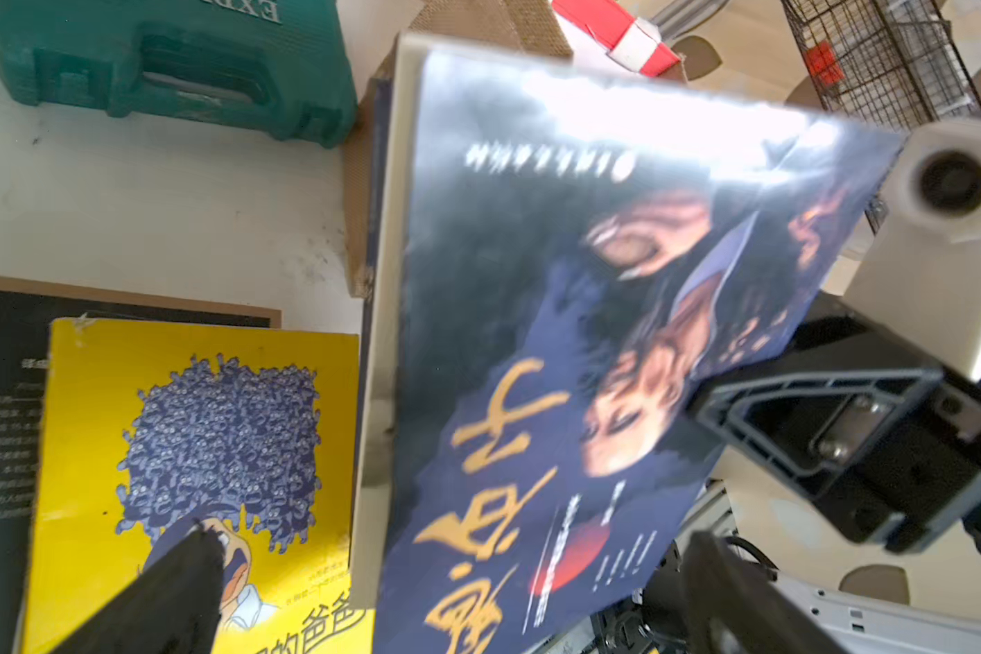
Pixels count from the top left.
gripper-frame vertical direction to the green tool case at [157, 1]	up
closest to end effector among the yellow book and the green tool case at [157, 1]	yellow book
